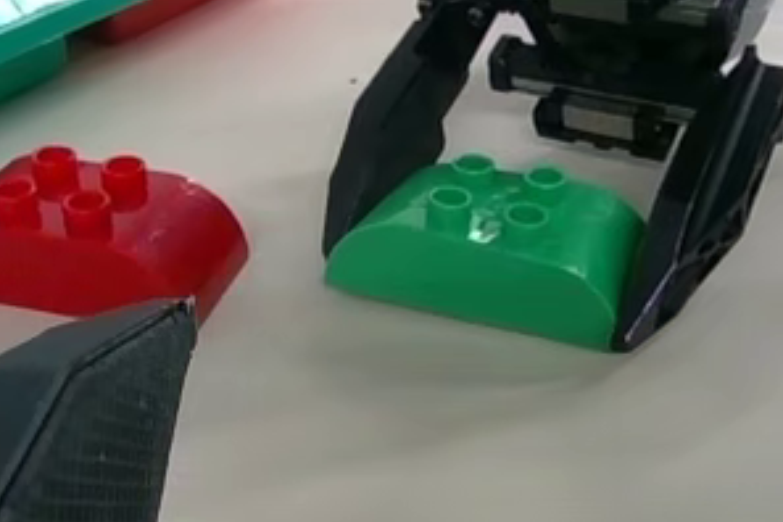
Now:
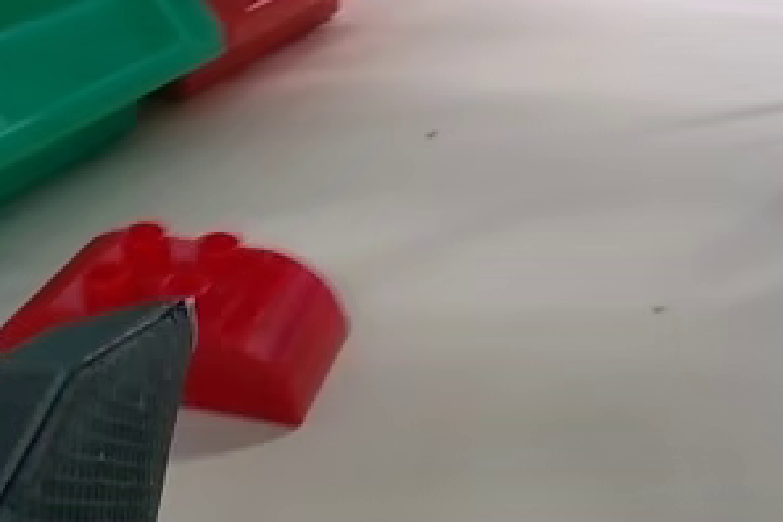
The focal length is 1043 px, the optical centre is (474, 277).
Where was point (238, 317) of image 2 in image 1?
[138, 235]
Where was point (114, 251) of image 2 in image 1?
[23, 172]
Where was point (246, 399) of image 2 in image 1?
hidden
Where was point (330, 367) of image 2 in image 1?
[226, 286]
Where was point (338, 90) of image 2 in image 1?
[267, 38]
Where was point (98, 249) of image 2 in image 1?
[9, 170]
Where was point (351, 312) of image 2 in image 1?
[252, 239]
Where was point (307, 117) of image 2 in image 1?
[233, 62]
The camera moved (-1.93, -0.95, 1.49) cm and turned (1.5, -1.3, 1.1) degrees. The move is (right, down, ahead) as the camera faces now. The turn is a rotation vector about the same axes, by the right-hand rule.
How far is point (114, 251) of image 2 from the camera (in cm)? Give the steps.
In image 1: (23, 172)
Lens distortion: small
Without the rotation = (23, 172) rotated by (-1.5, 1.3, -1.1) degrees = (50, 209)
Parallax in x = 50 − 114 = -64 px
Pixels from centre = 50 − 474 = -424 px
Depth = (focal length × move right − pixels from centre × move ahead) ÷ parallax = (1043 × (-1.93) − (-424) × 1.49) ÷ (-64) = (-2012.99 − (-631.76)) ÷ (-64) = -1381.23 ÷ (-64) = 21.6 cm
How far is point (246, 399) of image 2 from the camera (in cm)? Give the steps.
In image 1: hidden, so can't triangulate
Depth by eye ≈ 19.3 cm
